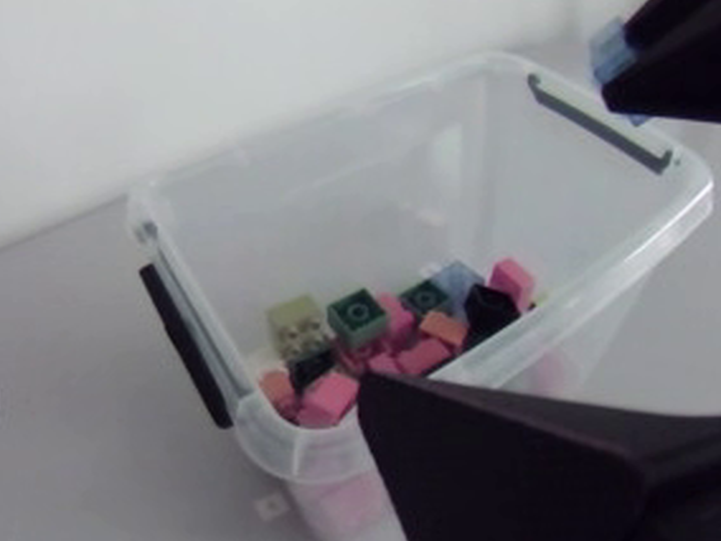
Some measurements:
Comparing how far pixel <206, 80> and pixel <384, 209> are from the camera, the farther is pixel <206, 80>.
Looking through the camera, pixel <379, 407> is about 11 cm away.
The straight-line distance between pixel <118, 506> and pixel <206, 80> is 43 cm.
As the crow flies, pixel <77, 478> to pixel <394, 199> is 29 cm.
